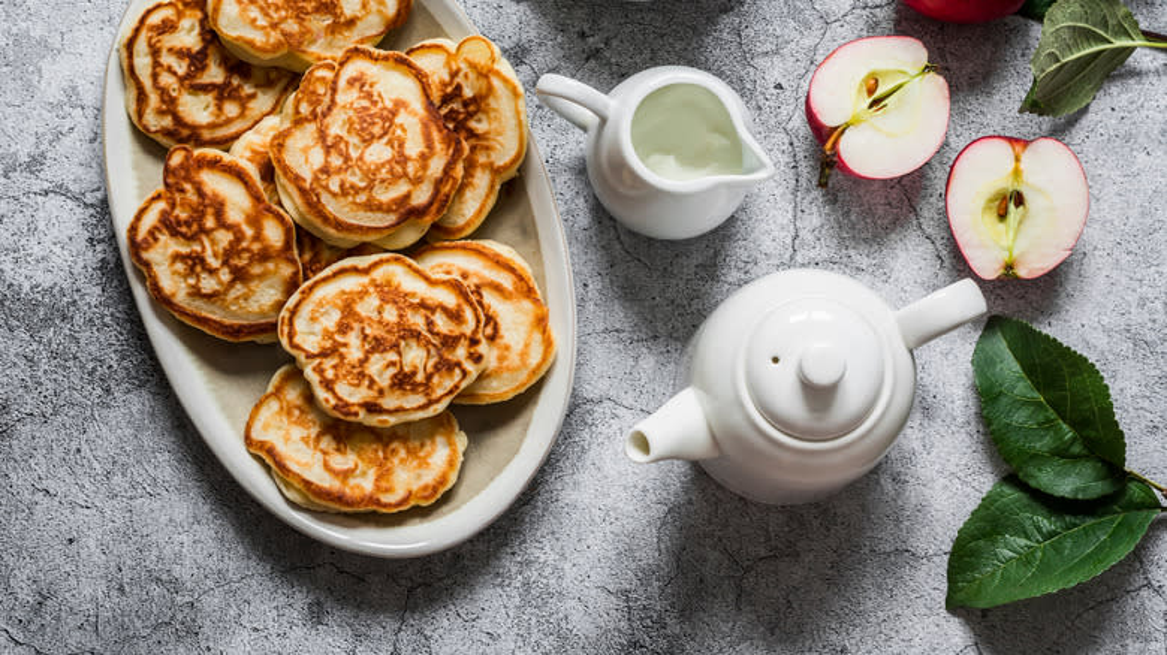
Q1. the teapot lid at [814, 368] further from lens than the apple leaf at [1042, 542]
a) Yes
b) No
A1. b

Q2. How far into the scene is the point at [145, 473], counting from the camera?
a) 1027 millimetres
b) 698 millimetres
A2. b

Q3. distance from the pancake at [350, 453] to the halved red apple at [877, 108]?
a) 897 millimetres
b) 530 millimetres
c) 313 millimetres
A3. c

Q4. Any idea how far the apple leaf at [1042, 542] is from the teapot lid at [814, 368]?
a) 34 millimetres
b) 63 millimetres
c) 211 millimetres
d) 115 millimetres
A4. c

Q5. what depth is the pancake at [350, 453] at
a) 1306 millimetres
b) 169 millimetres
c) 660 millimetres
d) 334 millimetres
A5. c

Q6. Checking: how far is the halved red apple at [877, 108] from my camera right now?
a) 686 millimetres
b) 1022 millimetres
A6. a

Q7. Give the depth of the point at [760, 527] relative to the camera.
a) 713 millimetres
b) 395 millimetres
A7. a

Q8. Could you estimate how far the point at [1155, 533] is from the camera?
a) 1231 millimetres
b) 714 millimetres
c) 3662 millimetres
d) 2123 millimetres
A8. b

